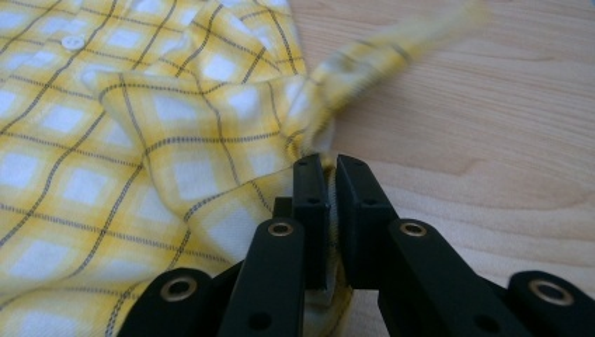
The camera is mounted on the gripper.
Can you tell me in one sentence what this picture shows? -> A black gripper is pinching part of a yellow and white plaid garment that lies on a light wood-grain surface.
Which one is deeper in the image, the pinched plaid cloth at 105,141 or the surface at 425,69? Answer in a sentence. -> I'd go with the surface at 425,69.
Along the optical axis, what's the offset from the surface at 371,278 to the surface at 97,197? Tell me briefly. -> About 0.039 meters.
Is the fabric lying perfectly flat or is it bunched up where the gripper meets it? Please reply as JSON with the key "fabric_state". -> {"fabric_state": "bunched up"}
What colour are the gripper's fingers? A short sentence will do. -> The gripper's fingers are black.
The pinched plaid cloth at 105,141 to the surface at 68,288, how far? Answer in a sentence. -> It comes to 0.067 meters.
